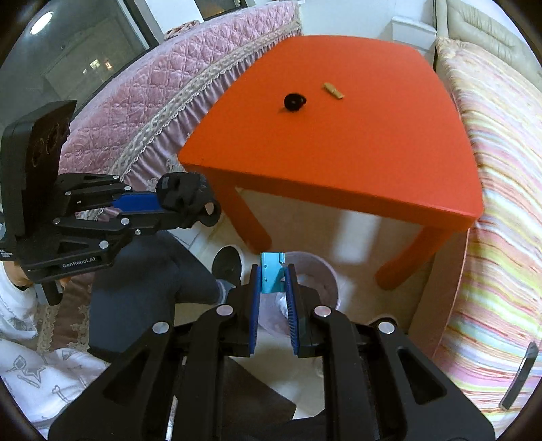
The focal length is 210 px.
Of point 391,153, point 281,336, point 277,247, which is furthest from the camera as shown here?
point 277,247

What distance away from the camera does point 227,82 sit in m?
0.507

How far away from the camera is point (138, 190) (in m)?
0.432

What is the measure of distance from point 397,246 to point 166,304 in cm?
69.1

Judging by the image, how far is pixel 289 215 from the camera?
772mm

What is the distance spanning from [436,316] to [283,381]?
492 millimetres

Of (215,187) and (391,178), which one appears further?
(215,187)

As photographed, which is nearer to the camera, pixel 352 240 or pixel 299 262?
pixel 299 262

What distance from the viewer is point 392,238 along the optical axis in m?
0.634

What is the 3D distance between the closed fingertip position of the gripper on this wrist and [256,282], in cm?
2.7

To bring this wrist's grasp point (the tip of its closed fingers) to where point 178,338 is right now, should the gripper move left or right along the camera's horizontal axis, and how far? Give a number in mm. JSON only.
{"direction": "left", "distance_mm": 38}

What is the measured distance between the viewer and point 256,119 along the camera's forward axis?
34.2 cm

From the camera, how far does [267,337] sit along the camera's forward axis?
601 mm

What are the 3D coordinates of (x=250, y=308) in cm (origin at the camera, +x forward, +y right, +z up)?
(8.4, -0.9, -3.8)

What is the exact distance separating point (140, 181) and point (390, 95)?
0.579 meters

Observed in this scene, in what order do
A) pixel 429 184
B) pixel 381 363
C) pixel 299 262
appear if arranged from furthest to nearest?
pixel 299 262 → pixel 429 184 → pixel 381 363

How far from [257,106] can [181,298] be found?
407mm

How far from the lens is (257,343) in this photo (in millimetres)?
597

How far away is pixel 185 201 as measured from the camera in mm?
147

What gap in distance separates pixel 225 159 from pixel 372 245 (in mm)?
561

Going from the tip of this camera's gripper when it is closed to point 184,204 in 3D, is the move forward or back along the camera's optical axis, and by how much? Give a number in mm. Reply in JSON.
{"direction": "forward", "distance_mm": 21}

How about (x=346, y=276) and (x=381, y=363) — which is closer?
(x=381, y=363)

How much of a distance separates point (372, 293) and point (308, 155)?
517 millimetres

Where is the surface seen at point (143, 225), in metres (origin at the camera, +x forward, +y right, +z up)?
(0.135, -0.095, -0.004)

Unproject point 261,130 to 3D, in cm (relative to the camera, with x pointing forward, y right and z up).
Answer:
(32.5, -1.6, 15.0)

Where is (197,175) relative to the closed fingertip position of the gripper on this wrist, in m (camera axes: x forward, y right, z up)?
(0.024, -0.058, 0.071)

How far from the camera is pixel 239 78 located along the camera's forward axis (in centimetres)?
45.5
